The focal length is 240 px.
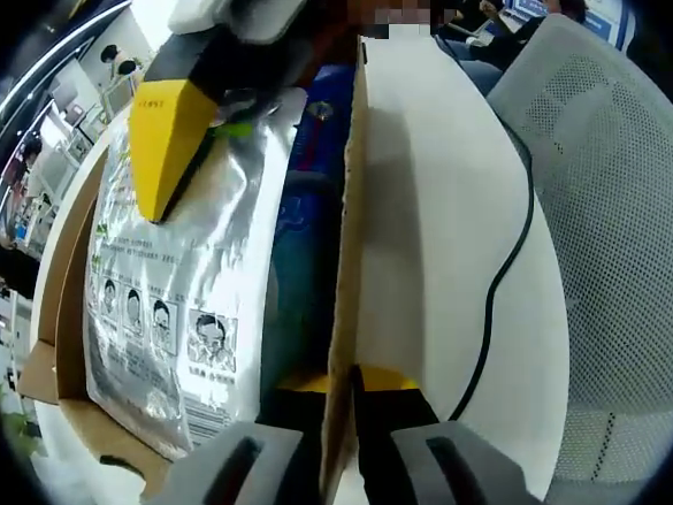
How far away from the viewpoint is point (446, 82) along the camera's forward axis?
0.706 feet

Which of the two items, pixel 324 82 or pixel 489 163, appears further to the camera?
pixel 489 163

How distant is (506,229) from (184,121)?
0.609 feet

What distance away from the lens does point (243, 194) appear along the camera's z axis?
0.08 meters

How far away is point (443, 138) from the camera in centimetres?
17.5

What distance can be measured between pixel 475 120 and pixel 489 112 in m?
0.03

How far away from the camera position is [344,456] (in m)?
0.10

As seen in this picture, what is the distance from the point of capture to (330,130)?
0.11 meters

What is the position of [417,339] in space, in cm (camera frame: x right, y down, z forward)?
(4.3, 4.7, 12.0)

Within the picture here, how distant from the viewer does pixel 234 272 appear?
0.08 meters

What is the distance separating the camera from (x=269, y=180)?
82 mm

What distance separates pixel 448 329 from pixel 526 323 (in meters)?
0.05

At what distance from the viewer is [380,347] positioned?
0.12 meters

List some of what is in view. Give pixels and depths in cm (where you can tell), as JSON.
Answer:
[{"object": "white table", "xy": [443, 209], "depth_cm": 14.8}, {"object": "silver foil pouch", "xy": [178, 290], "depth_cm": 7.6}, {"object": "grey mesh chair", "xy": [616, 221]}, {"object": "black cable", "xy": [497, 278]}]

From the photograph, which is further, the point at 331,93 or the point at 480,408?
the point at 331,93

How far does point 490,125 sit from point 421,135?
0.08m

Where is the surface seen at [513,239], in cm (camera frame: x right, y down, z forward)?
(11.8, -1.0, 13.1)
